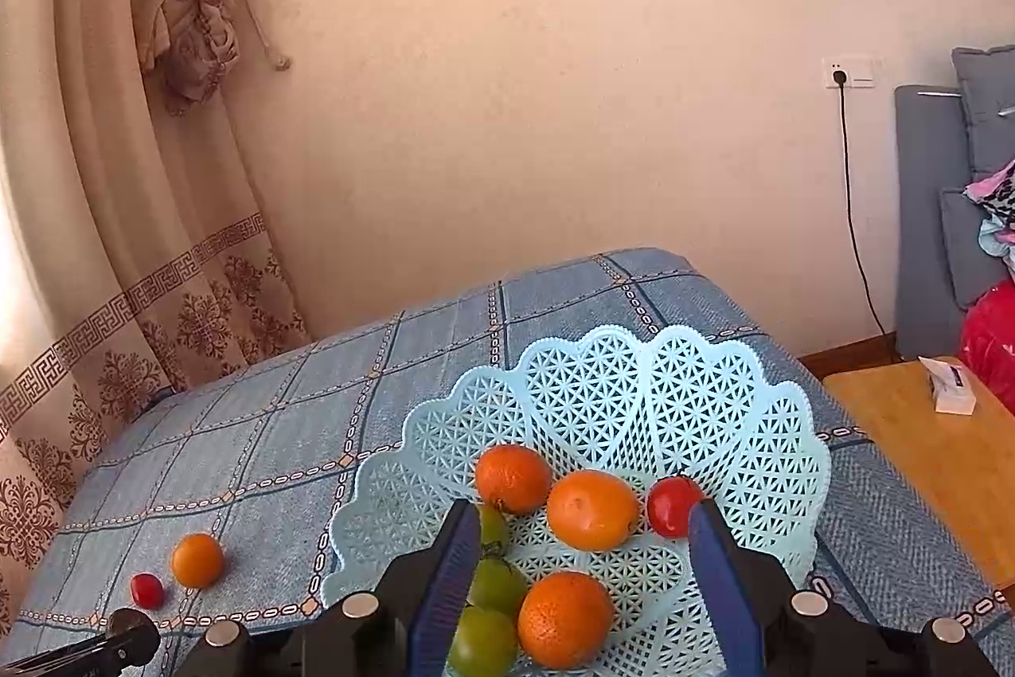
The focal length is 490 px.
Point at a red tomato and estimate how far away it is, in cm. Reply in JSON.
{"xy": [672, 497], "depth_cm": 20.6}
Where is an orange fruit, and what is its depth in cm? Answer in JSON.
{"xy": [566, 616], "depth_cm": 15.8}
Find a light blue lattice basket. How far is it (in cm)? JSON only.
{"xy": [676, 403], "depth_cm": 25.5}
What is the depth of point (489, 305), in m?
0.503
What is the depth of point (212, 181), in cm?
84.3
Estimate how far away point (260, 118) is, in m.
0.866
